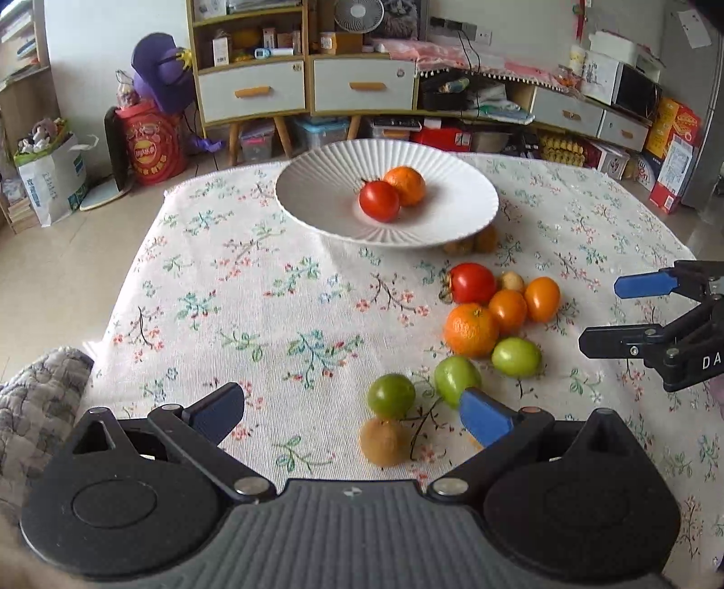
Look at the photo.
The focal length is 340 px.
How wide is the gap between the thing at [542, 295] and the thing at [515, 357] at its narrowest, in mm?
38 mm

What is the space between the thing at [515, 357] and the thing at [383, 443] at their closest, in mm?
77 mm

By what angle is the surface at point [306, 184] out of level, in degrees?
28°

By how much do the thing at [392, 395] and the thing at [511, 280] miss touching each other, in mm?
114 mm

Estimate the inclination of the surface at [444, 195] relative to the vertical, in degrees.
64°

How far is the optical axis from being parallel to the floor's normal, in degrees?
44°

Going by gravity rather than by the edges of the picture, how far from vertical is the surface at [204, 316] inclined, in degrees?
90°

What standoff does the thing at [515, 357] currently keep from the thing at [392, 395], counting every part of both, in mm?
60 mm

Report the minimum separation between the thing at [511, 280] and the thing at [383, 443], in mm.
138 mm

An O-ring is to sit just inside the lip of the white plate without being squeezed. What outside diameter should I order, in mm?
192 mm

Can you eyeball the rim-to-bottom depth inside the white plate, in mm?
33 mm

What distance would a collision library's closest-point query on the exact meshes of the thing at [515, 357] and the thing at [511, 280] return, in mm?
52 mm

